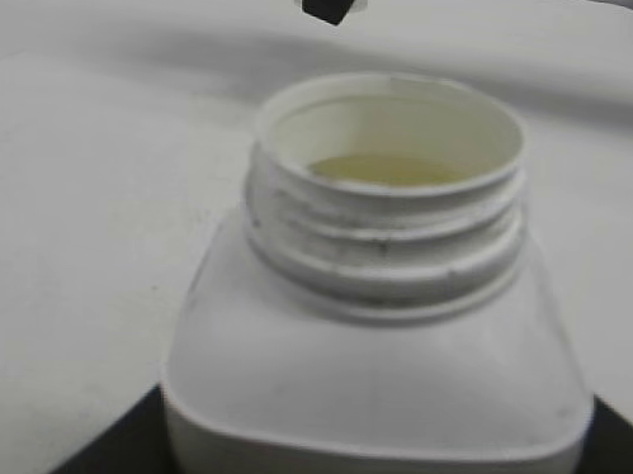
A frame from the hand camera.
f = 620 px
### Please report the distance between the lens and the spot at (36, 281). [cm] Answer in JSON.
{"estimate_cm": 20.9}

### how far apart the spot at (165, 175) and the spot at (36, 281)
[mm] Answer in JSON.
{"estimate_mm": 70}

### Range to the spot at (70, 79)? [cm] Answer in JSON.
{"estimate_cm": 31.1}

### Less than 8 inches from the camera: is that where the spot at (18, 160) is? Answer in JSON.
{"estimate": false}

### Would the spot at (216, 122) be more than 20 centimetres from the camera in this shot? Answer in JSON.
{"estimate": true}

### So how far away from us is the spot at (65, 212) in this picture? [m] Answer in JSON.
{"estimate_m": 0.235}

